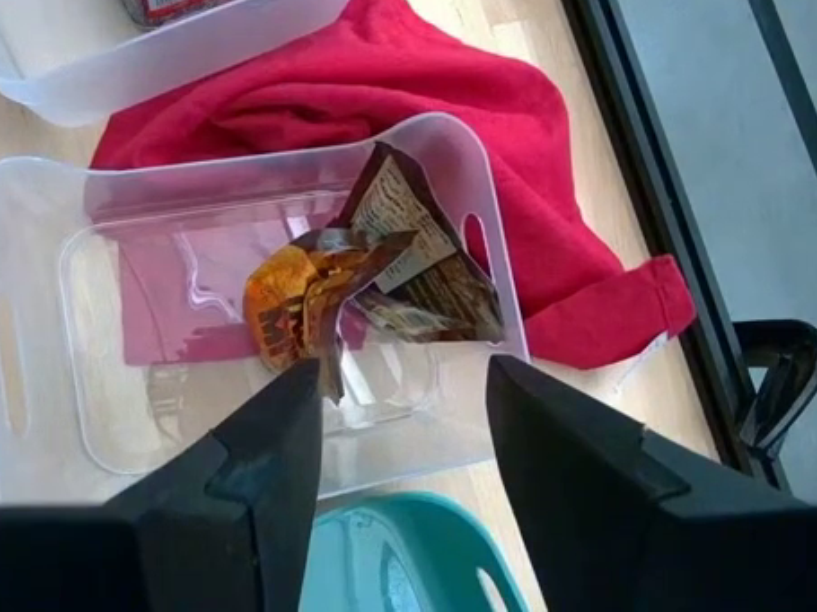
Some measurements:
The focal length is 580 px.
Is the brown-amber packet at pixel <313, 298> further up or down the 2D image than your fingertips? up
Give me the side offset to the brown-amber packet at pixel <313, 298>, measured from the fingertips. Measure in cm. 2.2 cm to the left
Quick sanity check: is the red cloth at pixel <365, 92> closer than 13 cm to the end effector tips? no
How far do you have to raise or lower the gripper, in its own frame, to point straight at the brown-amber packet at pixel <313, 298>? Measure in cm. 2.3 cm down
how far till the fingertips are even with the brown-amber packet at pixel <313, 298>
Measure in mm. 101 mm
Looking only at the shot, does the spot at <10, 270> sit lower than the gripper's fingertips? no
